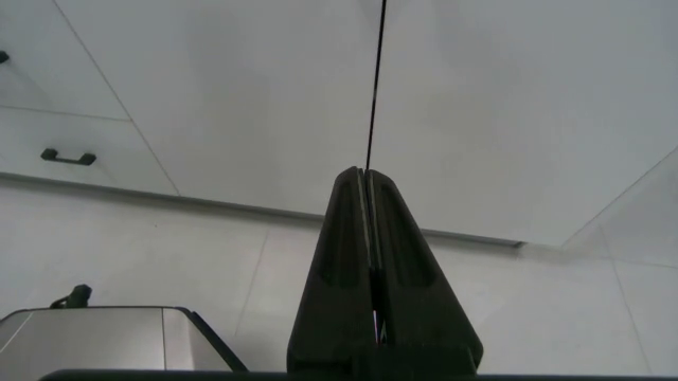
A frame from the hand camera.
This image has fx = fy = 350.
The spot at pixel (455, 238) lies at roughly 0.81m from the camera.
Between the spot at pixel (131, 42) and the spot at pixel (250, 234), the more distant from the lens is the spot at pixel (250, 234).
A string stretched from the spot at pixel (52, 155) to the spot at pixel (463, 132) would measure 0.75m.
